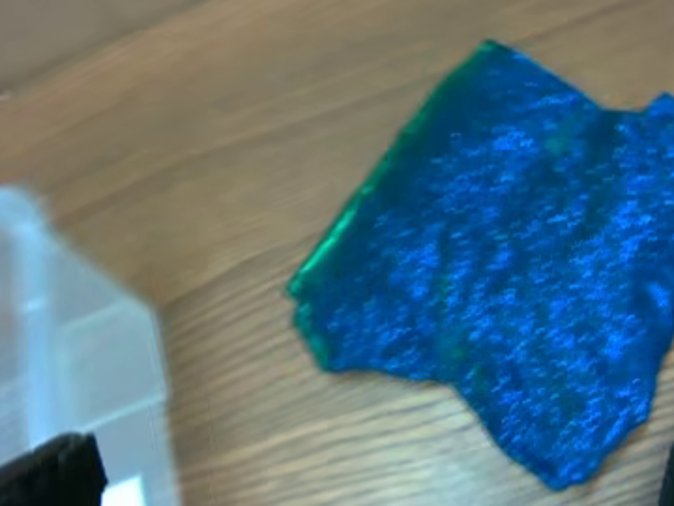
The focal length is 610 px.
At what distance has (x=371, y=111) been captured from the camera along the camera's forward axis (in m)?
0.441

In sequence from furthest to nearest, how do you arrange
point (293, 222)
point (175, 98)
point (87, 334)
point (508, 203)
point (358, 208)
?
point (175, 98), point (293, 222), point (358, 208), point (508, 203), point (87, 334)

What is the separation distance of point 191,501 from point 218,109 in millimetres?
284

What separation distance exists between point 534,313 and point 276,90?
268mm

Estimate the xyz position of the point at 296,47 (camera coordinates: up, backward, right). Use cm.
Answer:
(16.4, -48.6, -3.1)

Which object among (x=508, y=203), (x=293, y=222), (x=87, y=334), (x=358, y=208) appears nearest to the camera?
(x=87, y=334)

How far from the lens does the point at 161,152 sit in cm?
48.3

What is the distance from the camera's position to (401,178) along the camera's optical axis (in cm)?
37.0

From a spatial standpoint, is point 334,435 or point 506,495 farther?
point 334,435

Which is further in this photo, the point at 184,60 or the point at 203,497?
the point at 184,60

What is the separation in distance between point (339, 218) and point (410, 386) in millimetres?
111

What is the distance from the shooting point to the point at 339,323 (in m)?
0.356

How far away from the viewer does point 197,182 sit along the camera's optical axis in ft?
1.511

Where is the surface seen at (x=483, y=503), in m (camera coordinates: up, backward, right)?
(-0.133, -0.320, 0.079)

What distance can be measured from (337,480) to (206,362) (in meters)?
0.115

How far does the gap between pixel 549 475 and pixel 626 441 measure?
0.047 m

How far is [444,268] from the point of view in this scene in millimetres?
345

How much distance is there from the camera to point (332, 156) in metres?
0.435

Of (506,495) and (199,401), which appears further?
(199,401)

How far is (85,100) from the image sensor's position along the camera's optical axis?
53.0 centimetres

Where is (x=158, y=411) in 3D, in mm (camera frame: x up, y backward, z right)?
(-95, -376, -107)

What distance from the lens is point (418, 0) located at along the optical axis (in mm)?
470

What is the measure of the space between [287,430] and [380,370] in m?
0.070
